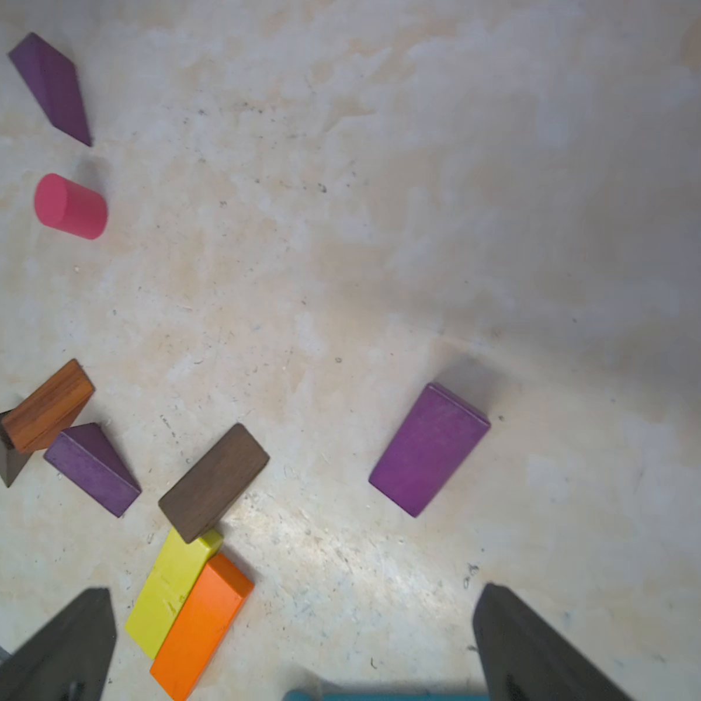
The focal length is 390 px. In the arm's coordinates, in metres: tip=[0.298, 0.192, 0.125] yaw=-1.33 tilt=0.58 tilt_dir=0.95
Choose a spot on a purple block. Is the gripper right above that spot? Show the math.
Purple block: at (429, 450)
Going straight down, the gripper lands at: (385, 475)
Gap right in the picture ≈ 0.020 m
Gap up in the picture ≈ 0.016 m
Picture right, in the arm's axes = (cos(yaw), sin(yaw)) = (cos(-1.33), sin(-1.33)) = (0.238, -0.971)
Picture up, in the arm's axes = (-sin(yaw), cos(yaw)) = (0.971, 0.238)
Move = gap right * picture right + gap up * picture up = 0.020 * (0.238, -0.971) + 0.016 * (0.971, 0.238) = (0.020, -0.016) m
Target = tip + move = (0.298, 0.192) + (0.020, -0.016) = (0.318, 0.176) m
Distance to move = sqrt(0.020^2 + (-0.016)^2) = 0.026 m
Lined up (within 0.02 m)? 0.026 >= 0.02, so no
